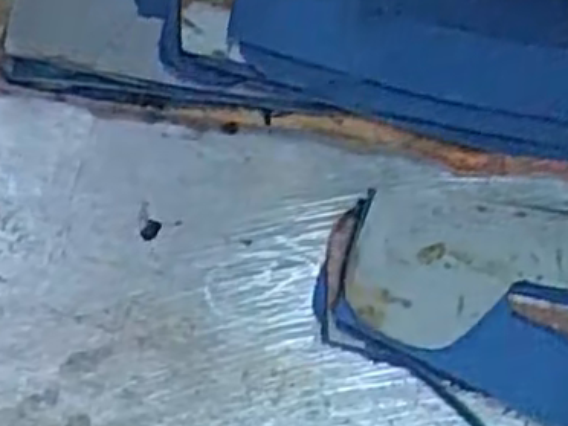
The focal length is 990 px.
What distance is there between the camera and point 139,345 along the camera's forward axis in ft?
1.256

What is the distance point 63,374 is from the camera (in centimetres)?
37.7

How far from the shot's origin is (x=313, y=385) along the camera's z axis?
14.62 inches

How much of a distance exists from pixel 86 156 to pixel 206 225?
0.209ft

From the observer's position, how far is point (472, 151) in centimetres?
41.4

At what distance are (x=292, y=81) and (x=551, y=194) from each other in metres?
0.118

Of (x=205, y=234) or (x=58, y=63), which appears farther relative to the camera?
(x=58, y=63)

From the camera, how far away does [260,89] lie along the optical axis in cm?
42.8

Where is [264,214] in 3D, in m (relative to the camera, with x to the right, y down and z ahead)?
(-0.008, 0.001, 0.407)

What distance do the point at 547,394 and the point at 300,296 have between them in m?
0.099

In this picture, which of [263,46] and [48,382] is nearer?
[48,382]

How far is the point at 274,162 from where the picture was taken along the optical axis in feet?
1.375

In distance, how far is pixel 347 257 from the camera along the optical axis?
1.229ft

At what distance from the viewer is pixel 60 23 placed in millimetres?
452

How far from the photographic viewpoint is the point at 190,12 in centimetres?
42.2

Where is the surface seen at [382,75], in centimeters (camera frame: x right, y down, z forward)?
(4.1, -5.8, 41.6)

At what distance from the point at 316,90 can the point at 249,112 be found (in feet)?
0.106

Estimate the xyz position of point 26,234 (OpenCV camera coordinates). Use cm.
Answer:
(-10.6, 0.9, 40.9)

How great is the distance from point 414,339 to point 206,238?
97mm

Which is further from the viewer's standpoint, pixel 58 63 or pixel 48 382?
pixel 58 63
